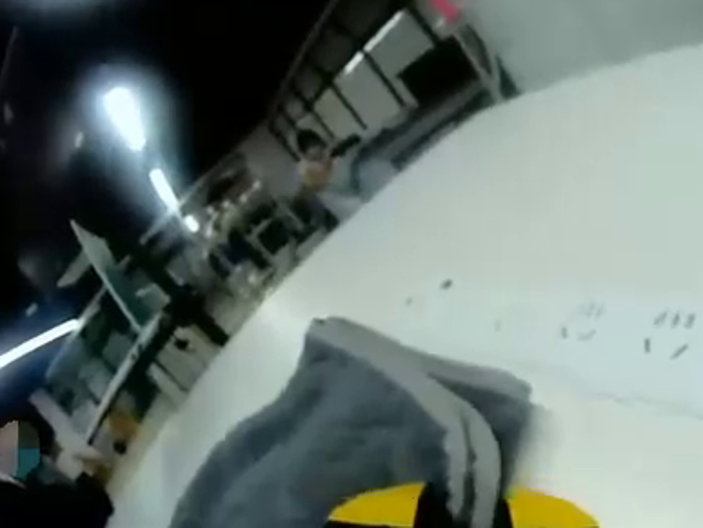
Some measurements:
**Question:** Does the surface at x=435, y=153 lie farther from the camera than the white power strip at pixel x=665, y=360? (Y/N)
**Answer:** Y

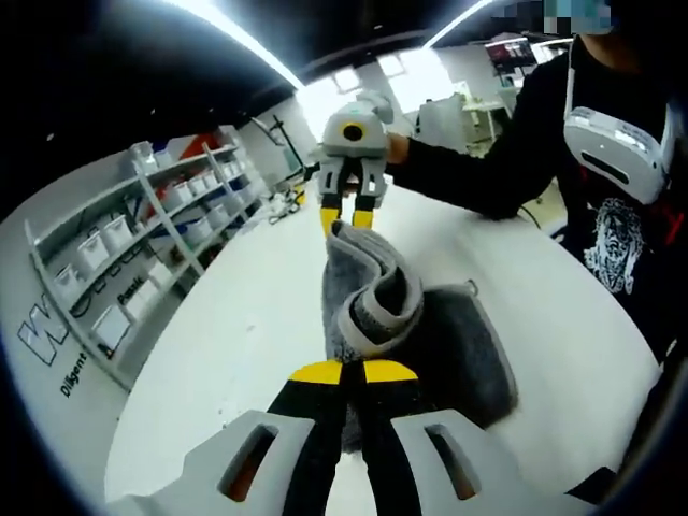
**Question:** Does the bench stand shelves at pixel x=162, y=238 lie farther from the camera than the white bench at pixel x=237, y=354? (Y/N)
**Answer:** Y

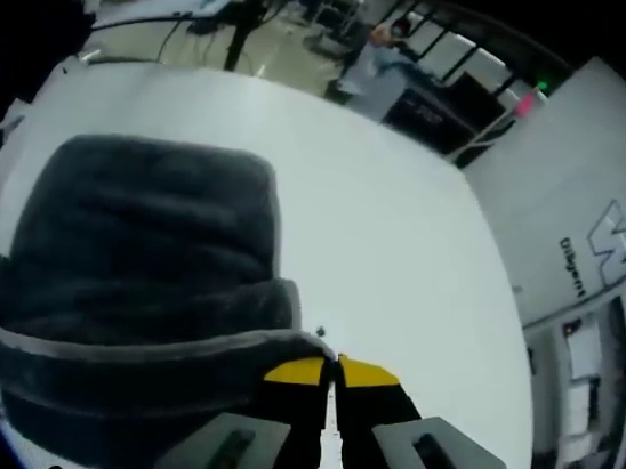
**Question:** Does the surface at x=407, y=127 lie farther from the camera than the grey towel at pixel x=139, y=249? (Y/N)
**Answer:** Y

